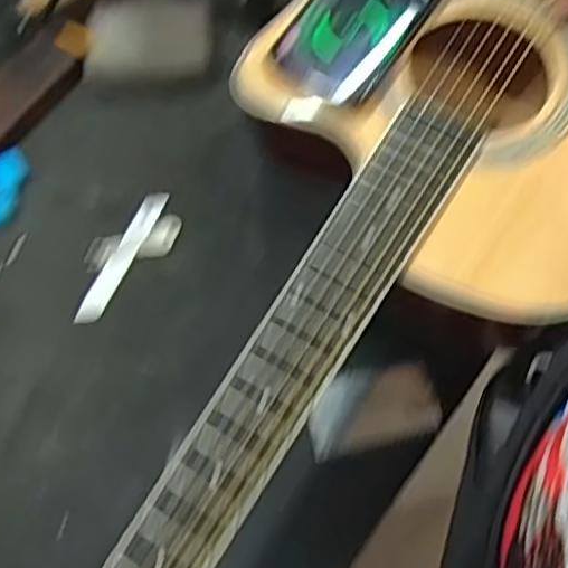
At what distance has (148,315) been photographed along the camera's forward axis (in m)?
0.551

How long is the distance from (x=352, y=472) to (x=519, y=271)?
19.5 centimetres

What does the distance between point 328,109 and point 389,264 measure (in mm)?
116

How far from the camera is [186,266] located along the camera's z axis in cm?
56.4

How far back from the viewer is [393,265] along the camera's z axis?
423 mm

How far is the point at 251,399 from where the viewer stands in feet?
1.333

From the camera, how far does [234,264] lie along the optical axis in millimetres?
565

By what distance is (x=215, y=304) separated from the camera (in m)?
0.555

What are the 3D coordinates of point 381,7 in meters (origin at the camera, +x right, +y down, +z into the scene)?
(0.067, -0.188, 0.475)

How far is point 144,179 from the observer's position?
57.9 centimetres

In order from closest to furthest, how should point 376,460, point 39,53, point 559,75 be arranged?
point 559,75
point 376,460
point 39,53

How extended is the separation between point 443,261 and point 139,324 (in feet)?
0.810

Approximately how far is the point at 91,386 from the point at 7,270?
4.67 inches

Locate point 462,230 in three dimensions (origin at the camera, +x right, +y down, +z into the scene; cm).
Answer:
(11.0, -3.3, 42.7)

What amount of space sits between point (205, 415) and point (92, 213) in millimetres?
238

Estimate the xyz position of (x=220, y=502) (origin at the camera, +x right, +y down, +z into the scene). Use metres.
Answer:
(-0.034, 0.120, 0.391)

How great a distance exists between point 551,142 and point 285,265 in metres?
0.223

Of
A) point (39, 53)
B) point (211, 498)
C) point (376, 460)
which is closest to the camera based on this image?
point (211, 498)

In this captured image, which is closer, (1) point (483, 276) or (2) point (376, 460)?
(1) point (483, 276)

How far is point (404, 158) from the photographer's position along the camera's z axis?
443 millimetres

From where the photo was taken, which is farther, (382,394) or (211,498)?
(382,394)

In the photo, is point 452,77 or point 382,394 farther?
point 382,394

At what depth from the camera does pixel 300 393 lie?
404 mm
